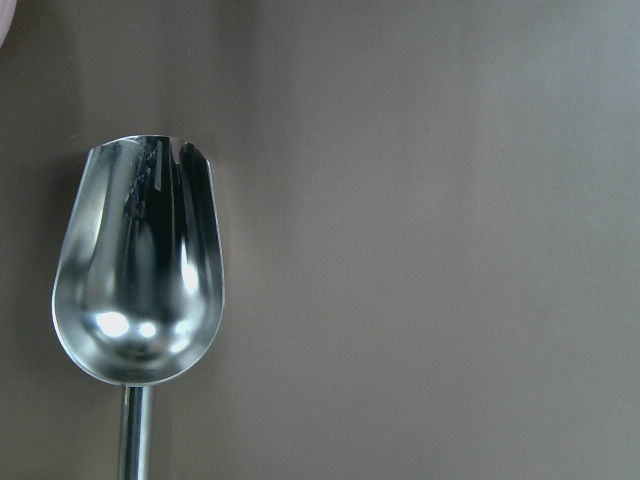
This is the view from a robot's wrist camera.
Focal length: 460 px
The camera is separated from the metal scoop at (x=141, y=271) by 27 cm.
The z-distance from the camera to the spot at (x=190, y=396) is 32 cm.
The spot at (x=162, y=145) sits 28 cm from the camera.
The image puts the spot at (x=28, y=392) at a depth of 31 cm.
